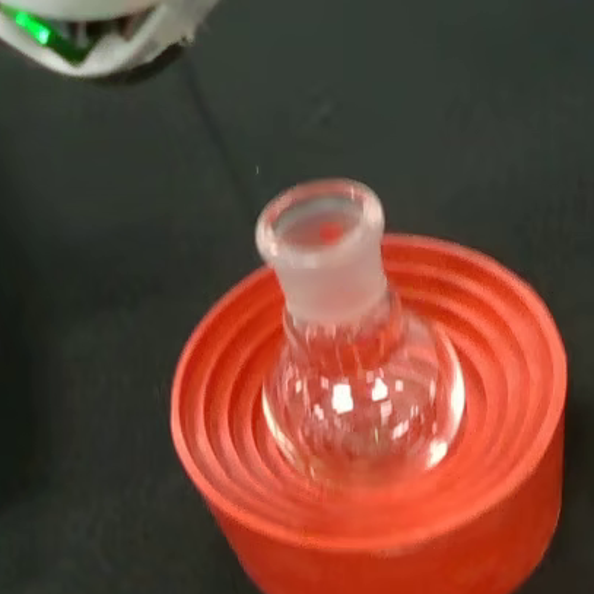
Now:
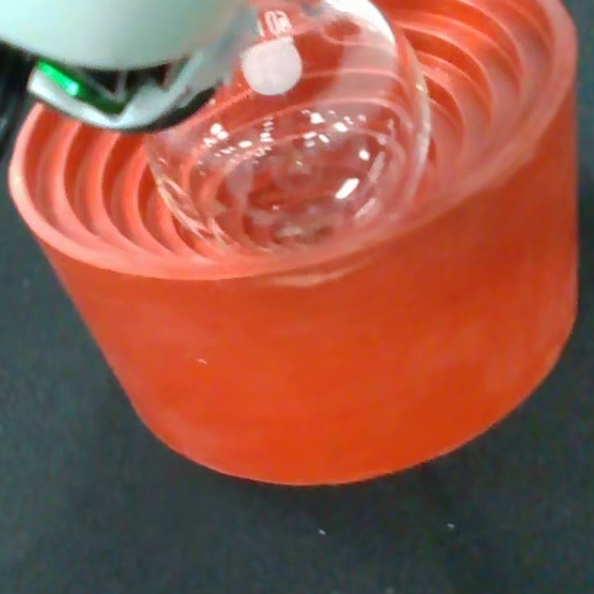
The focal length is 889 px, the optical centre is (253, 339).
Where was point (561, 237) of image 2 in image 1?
[551, 486]
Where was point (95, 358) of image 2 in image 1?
[205, 514]
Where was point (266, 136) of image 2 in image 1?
[351, 412]
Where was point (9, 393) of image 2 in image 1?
[142, 540]
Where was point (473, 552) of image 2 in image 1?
out of view
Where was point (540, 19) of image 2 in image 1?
[540, 336]
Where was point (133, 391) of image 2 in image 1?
[249, 568]
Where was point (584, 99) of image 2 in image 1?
[569, 307]
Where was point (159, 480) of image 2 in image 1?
out of view
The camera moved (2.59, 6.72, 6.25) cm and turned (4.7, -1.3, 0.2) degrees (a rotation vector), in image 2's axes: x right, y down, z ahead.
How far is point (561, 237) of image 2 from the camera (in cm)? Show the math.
In image 1: (551, 486)
Lens distortion: small
Corrected for the turn = (551, 486) rotated by (-4.7, 1.3, -0.2) degrees = (580, 563)
Disparity in y = 563 - 237 = 326 px
Pixels from centre = 563 - 339 = 224 px
Depth = (focal length * move down - pixels from centre * move ahead) / disparity = (889 * 6.72 - 224 * 6.25) / 326 = (5974.08 - 1400) / 326 = 4574.08 / 326 = 14.0 cm
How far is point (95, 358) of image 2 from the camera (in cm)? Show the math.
In image 1: (205, 514)
Lens distortion: small
Corrected for the turn = (205, 514) rotated by (-4.7, 1.3, -0.2) degrees = (225, 591)
Disparity in y = 591 - 358 = 233 px
Pixels from centre = 591 - 339 = 252 px
Depth = (focal length * move down - pixels from centre * move ahead) / disparity = (889 * 6.72 - 252 * 6.25) / 233 = (5974.08 - 1575) / 233 = 4399.08 / 233 = 18.9 cm
